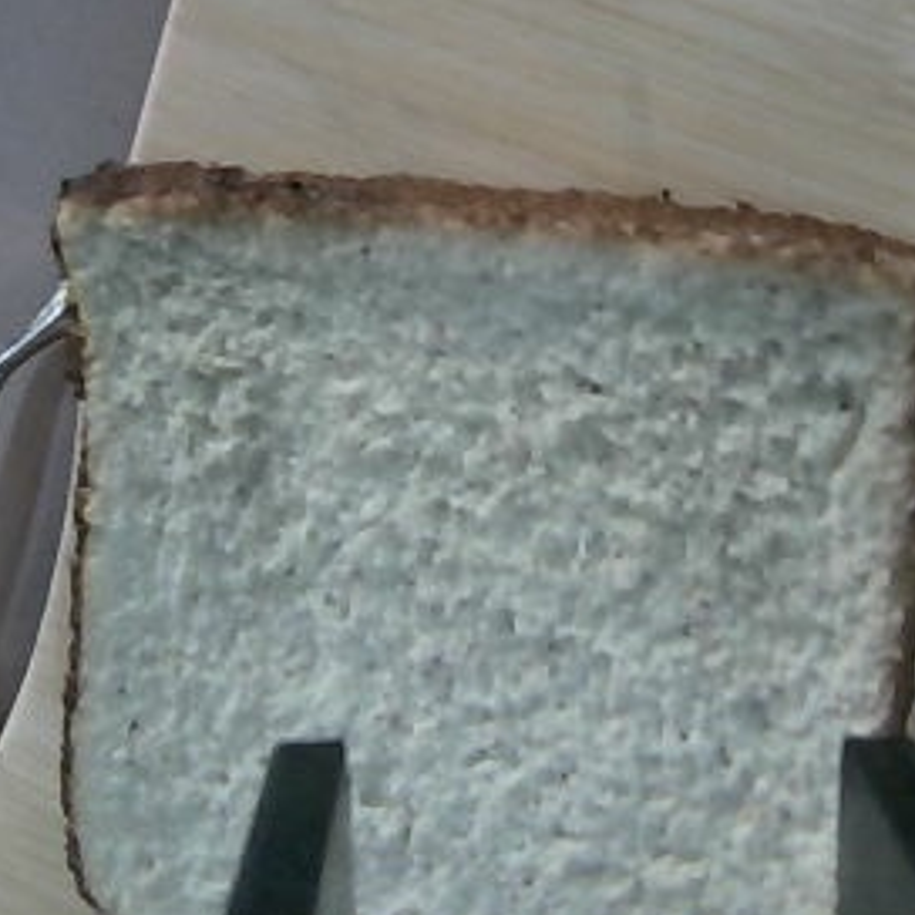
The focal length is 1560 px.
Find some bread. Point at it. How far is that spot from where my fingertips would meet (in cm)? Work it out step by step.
Where the fingertips would meet: pixel (592, 836), depth ≈ 16.0 cm
Bread: pixel (523, 496), depth ≈ 17.7 cm
Ahead = object depth − fingertip depth = 17.7 − 16.0 = 1.7 cm
Right of the fingertips ≈ -0.7 cm
Down from the fingertips ≈ -3.2 cm
Total distance = √(ahead² + right² + down²) = √(1.7² + (-0.7)² + (-3.2)²) = 3.7 cm
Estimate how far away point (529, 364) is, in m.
0.175
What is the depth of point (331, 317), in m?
0.180
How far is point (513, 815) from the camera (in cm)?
18.4
